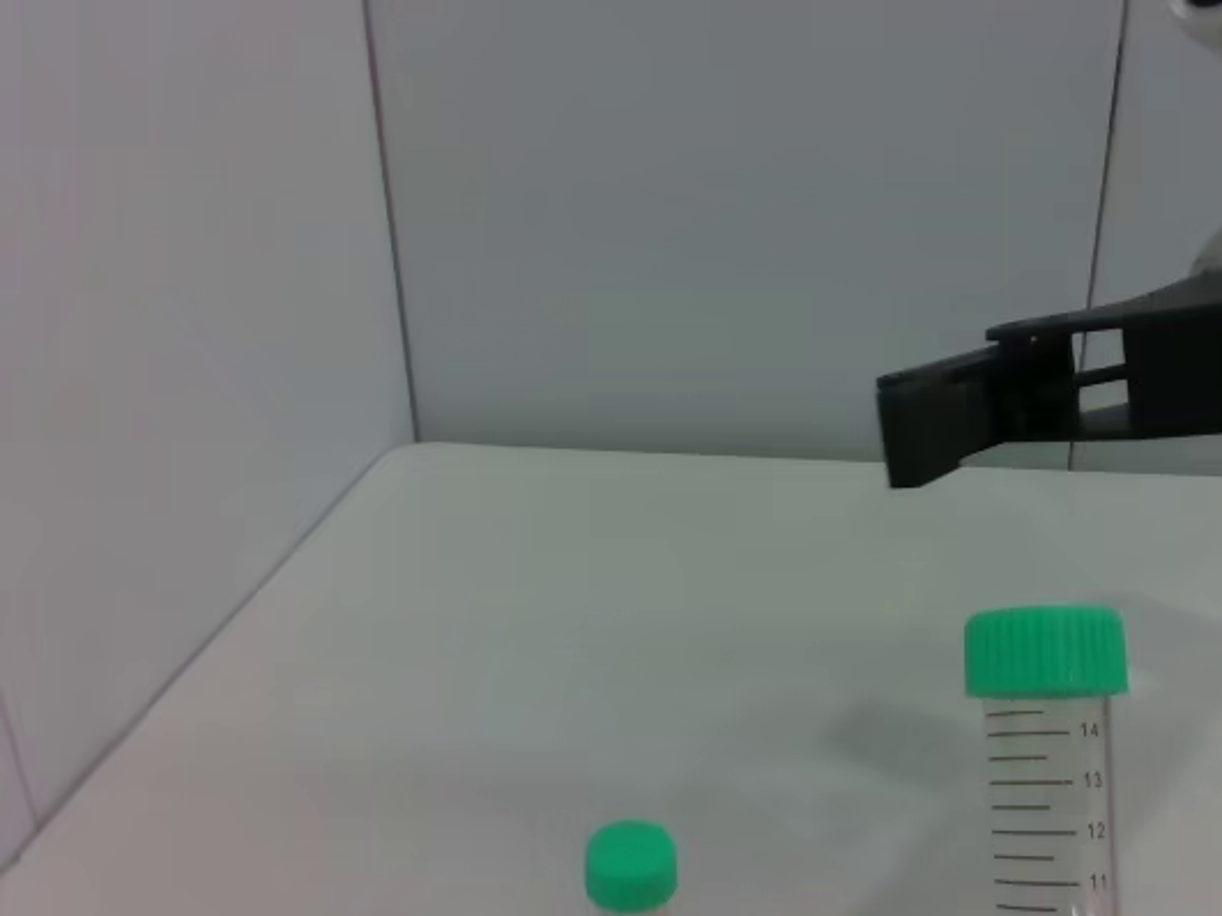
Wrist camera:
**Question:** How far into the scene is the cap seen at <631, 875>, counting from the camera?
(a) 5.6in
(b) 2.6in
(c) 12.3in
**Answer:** c

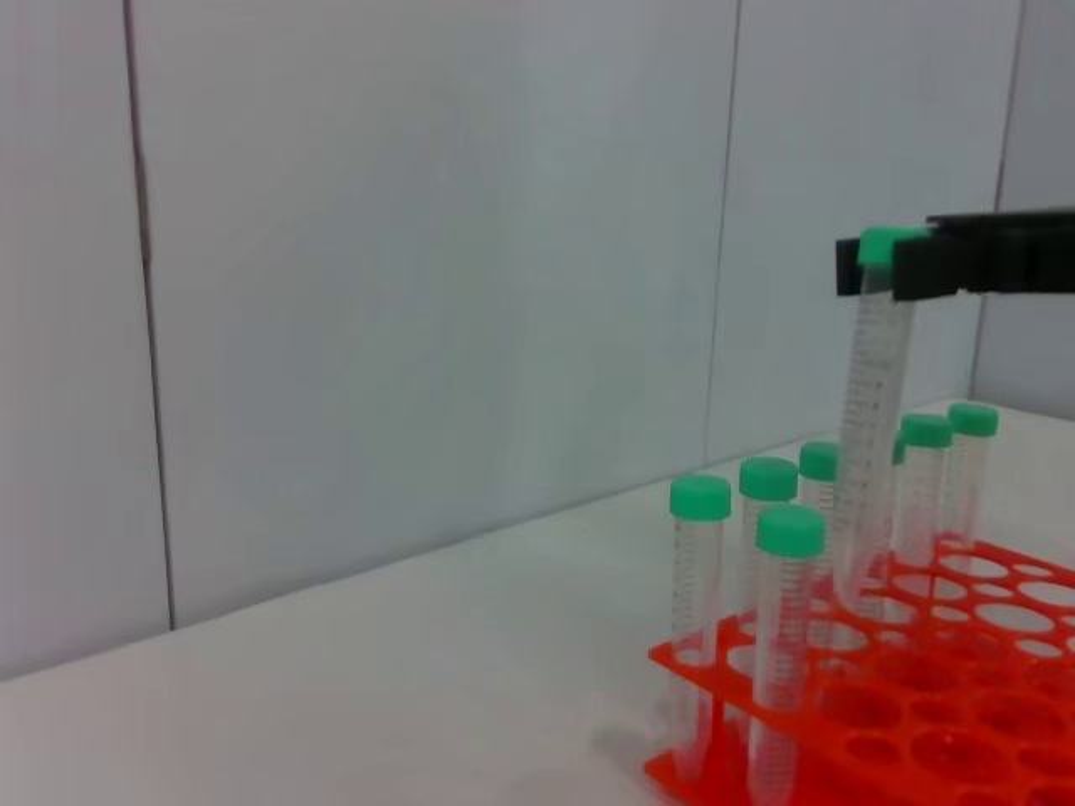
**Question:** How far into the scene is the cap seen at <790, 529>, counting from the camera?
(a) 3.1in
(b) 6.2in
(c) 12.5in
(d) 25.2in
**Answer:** c

